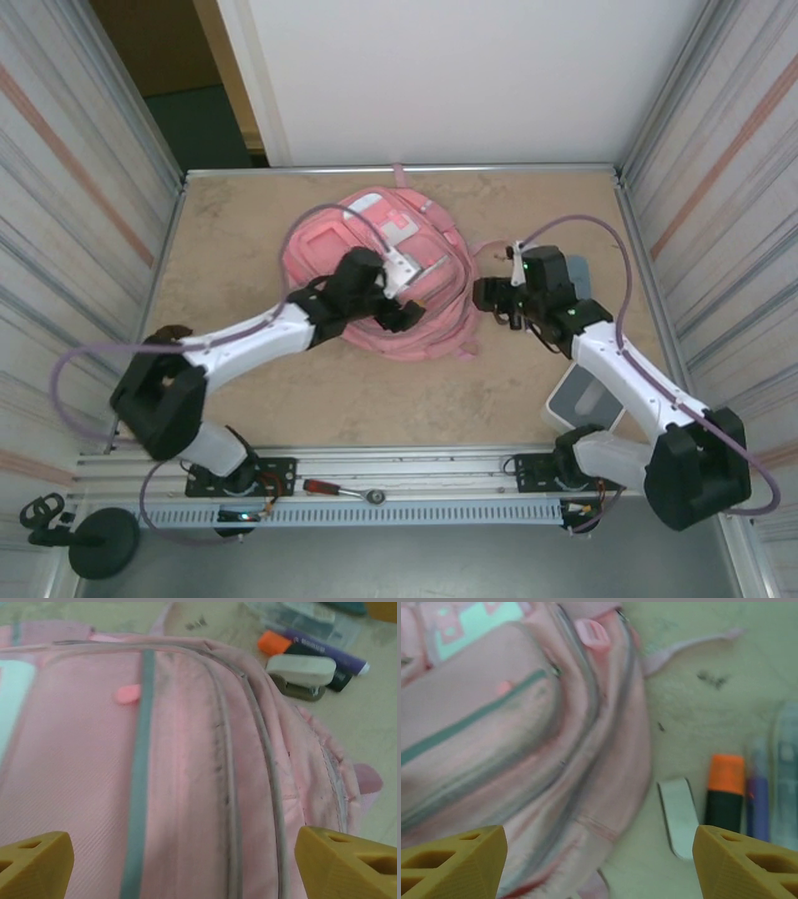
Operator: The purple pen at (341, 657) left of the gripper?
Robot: No.
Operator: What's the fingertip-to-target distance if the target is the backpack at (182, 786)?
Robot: 2.1 inches.
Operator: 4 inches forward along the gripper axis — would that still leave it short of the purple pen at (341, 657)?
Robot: Yes.
